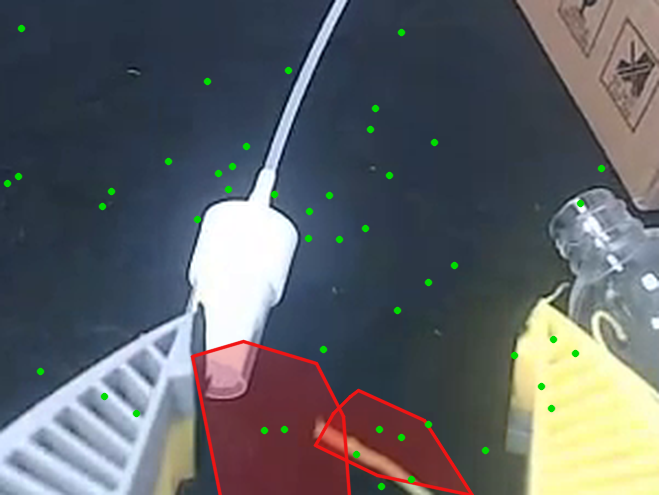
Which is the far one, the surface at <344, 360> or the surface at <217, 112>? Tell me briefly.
The more distant is the surface at <217, 112>.
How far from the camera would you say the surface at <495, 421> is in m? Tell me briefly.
About 0.235 m.
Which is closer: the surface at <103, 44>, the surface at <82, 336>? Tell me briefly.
That would be the surface at <82, 336>.
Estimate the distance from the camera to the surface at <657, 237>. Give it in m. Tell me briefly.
The camera is 0.252 m from the surface at <657, 237>.
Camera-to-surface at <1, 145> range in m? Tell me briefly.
Its depth is about 0.256 m.
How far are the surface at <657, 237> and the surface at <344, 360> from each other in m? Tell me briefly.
About 0.085 m apart.
